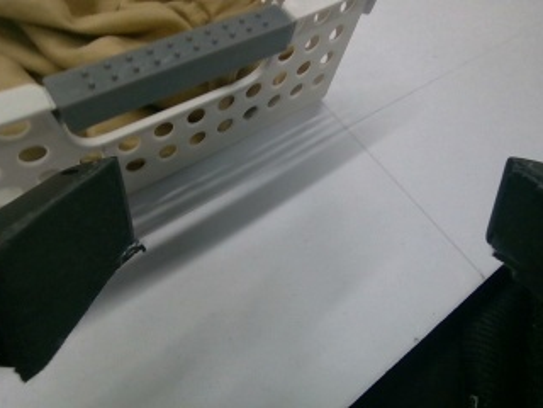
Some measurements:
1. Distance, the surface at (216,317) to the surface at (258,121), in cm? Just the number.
9.9
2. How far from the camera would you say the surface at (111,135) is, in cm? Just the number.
13.3
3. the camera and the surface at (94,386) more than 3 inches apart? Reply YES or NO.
YES
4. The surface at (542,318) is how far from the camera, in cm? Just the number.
16.7
